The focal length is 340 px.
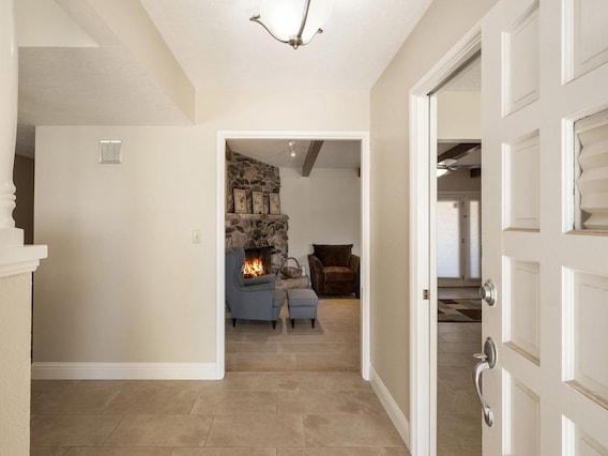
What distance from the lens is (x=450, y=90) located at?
9.30 ft

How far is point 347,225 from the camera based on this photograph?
725 cm

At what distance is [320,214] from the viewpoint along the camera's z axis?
23.6 feet

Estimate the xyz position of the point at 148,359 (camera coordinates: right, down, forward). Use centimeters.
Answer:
(-132, 111, 282)

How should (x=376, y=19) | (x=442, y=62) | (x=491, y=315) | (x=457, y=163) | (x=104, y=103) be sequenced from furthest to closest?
1. (x=457, y=163)
2. (x=104, y=103)
3. (x=376, y=19)
4. (x=442, y=62)
5. (x=491, y=315)

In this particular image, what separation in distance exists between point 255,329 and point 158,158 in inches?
96.6

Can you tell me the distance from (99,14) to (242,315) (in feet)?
11.3

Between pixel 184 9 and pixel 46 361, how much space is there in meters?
2.94

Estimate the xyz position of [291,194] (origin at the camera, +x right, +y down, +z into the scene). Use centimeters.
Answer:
(-26, -72, 714)

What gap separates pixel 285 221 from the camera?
22.8ft

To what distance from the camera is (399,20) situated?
6.19 feet

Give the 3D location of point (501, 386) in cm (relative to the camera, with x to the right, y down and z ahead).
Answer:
(55, 45, 95)

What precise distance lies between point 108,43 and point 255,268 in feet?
15.7

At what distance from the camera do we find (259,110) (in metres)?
2.85

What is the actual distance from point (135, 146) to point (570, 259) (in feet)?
9.76

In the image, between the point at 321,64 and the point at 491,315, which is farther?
the point at 321,64

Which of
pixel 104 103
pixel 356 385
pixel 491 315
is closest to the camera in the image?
pixel 491 315

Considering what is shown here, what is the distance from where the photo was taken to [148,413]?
2.33m

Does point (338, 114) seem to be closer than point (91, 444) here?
No

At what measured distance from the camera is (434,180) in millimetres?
1945

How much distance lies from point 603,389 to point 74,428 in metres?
2.74

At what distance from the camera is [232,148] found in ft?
18.6

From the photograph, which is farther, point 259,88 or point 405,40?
point 259,88
